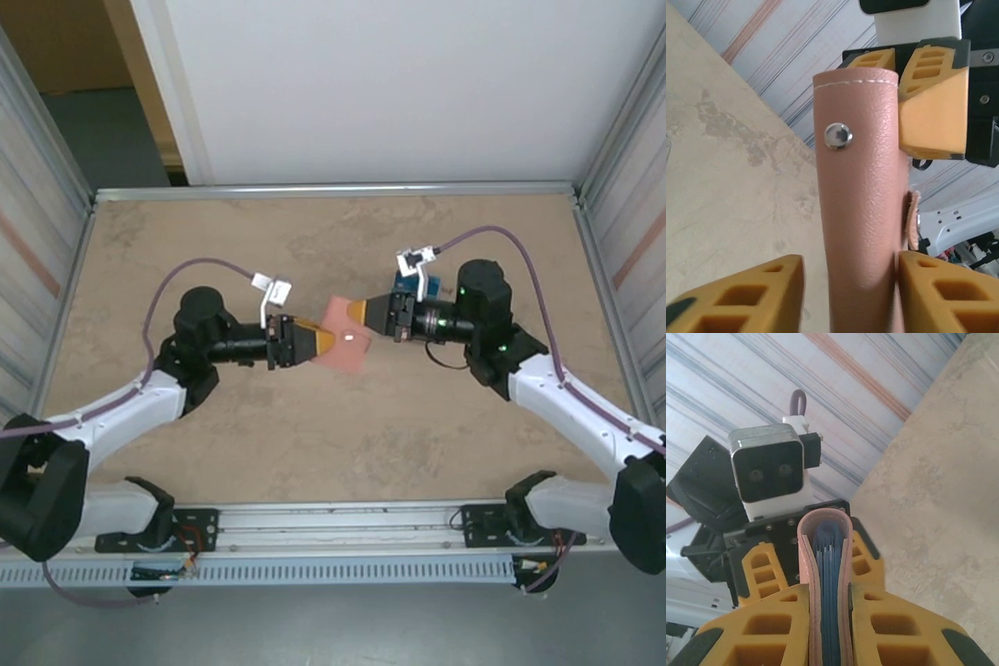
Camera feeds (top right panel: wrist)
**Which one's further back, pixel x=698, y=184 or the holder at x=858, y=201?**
pixel x=698, y=184

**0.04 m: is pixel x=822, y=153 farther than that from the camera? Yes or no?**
yes

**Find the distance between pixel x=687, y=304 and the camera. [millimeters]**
63 mm

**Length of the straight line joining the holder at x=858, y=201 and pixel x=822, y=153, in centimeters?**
1.8 cm

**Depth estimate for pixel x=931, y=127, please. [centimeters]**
9.4 cm

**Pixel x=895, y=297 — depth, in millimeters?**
92 mm

